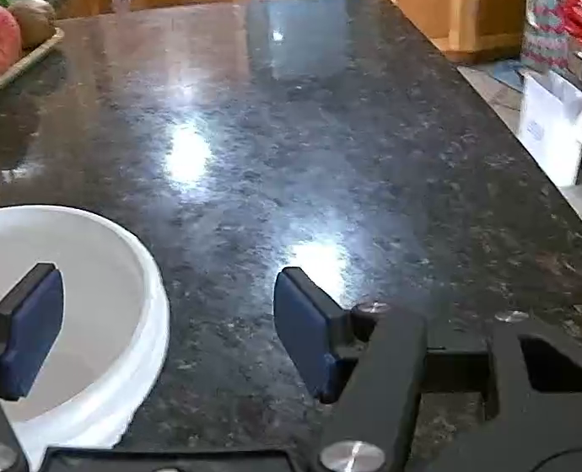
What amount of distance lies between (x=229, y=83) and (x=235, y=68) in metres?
0.03

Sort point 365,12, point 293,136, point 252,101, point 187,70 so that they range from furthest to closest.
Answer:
point 365,12 → point 187,70 → point 252,101 → point 293,136

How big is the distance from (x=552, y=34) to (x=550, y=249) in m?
2.32

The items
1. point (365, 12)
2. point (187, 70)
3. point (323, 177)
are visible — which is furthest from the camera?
point (365, 12)

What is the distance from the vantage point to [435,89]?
1.684ft

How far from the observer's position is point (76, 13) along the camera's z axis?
58.90 inches

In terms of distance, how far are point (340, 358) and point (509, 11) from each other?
3.08 metres

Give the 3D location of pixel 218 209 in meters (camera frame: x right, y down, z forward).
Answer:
(-0.045, -0.016, 0.388)

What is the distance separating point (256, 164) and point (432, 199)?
0.12m

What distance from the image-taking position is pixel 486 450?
63 mm

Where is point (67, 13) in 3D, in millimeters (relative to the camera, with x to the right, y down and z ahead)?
(-525, -525, 1359)

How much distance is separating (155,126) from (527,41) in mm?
2483

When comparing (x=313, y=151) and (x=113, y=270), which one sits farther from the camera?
(x=313, y=151)

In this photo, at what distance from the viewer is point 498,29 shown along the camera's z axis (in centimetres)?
283.6

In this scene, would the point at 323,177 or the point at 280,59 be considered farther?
the point at 280,59

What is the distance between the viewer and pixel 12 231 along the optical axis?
256 mm

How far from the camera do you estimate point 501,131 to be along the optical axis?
0.46 metres

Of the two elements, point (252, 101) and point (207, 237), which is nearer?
point (207, 237)

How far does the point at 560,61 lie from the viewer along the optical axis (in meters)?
2.32

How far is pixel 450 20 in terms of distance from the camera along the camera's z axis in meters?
2.78

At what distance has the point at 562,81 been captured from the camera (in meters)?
2.07

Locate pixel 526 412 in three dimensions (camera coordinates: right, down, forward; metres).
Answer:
(0.028, 0.021, 0.069)

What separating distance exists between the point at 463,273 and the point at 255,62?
0.32 metres
